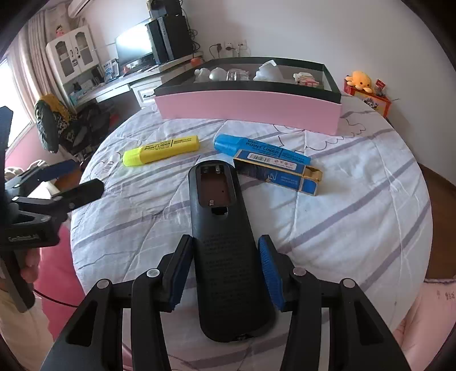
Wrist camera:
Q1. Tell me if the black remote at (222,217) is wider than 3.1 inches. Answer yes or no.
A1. No.

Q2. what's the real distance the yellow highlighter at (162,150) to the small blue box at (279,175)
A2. Approx. 5 inches.

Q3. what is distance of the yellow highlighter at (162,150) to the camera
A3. Approx. 8 inches.

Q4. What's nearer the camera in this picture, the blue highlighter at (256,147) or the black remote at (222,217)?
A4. The black remote.

